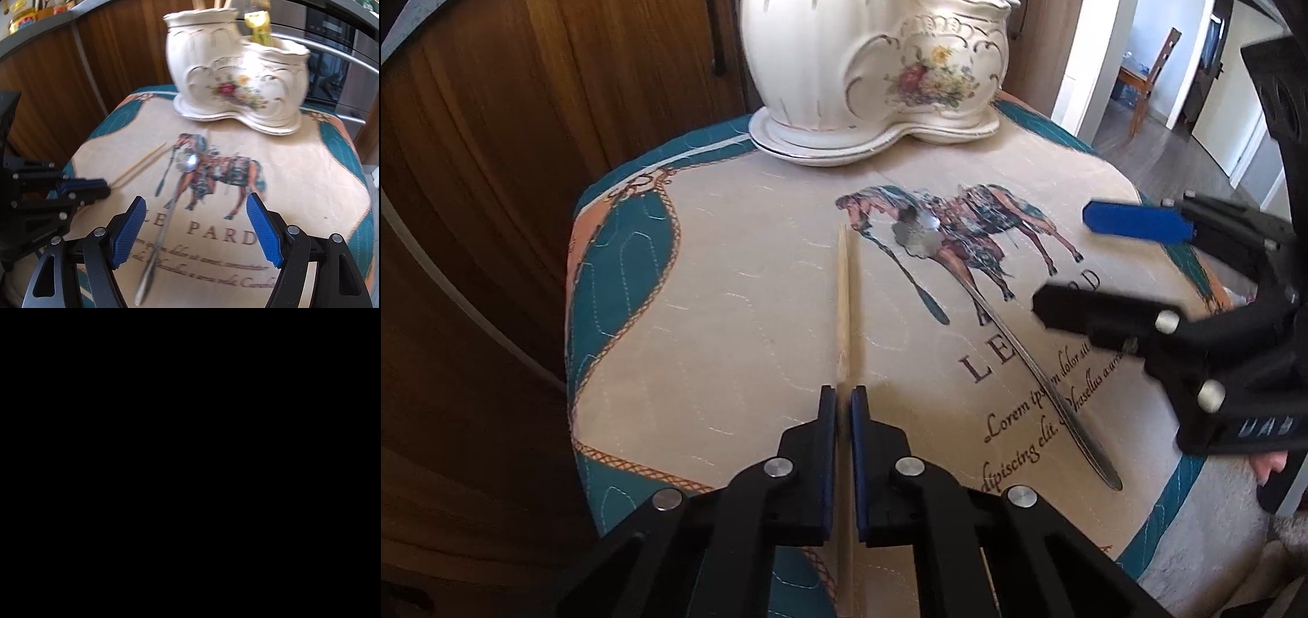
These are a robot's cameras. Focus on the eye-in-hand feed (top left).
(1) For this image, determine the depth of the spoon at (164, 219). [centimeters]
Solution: About 15.0 cm.
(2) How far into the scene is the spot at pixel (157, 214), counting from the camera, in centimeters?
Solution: About 15.4 cm.
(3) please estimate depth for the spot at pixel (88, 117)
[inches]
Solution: About 19.9 in.
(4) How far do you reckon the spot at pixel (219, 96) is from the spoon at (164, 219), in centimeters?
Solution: About 14.7 cm.
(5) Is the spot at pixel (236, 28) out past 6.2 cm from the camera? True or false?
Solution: True.
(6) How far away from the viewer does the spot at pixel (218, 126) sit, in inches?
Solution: About 8.8 in.
